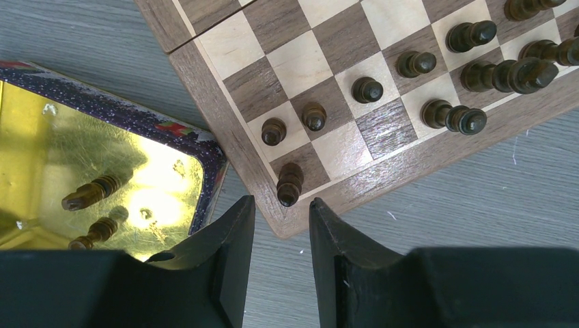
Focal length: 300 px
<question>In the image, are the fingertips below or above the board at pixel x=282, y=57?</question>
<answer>Below.</answer>
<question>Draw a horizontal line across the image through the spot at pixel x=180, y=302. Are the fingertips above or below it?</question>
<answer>Above.</answer>
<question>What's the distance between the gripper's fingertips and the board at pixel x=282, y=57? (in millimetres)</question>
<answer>Approximately 87 mm.</answer>
